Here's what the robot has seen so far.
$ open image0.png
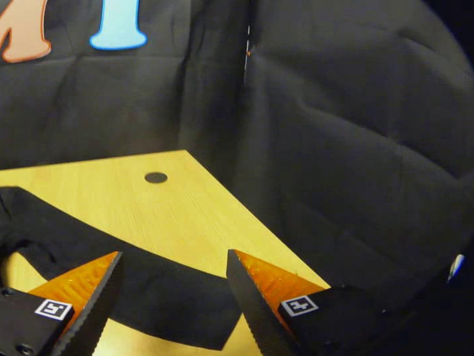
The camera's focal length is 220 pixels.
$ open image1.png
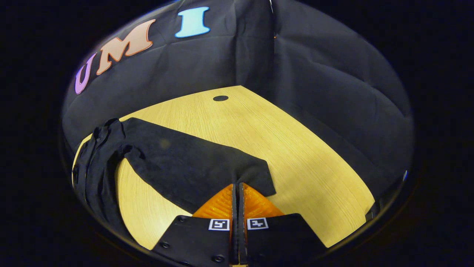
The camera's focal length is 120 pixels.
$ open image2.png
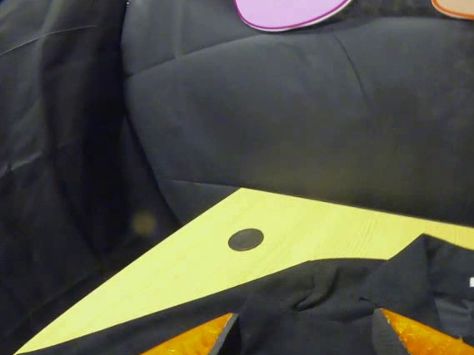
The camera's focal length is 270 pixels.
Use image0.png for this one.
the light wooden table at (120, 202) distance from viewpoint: 37.7 cm
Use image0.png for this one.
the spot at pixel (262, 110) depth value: 83.8 cm
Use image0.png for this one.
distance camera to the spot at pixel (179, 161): 59.1 cm
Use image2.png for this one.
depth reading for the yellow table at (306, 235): 36.0 cm
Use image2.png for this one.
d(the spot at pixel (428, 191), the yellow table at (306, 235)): 21.8 cm
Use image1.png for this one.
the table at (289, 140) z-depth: 22.5 cm
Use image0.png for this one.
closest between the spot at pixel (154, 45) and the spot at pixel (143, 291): the spot at pixel (143, 291)
